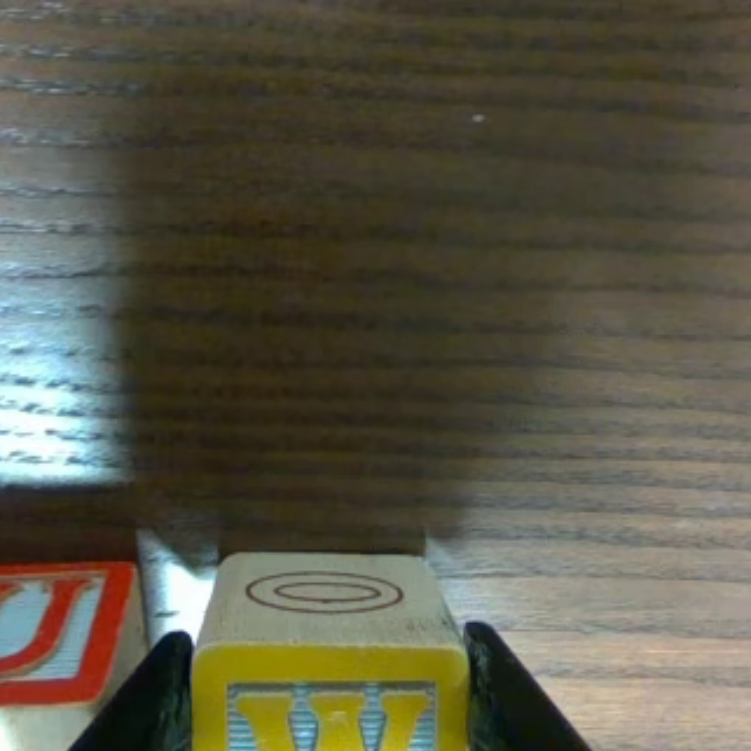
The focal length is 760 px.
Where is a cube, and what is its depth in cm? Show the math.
Pixel: (331, 663)
Opposite edges: (193, 698), (466, 698)
Apparent span = 466 − 193 = 273 px
Actual span ≈ 3.0 cm
Depth = focal length × actual span ÷ apparent span = 760 × 3.0 ÷ 273 = 8.4 cm
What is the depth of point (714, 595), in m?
0.117
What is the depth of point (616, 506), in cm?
11.1
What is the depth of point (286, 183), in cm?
9.3
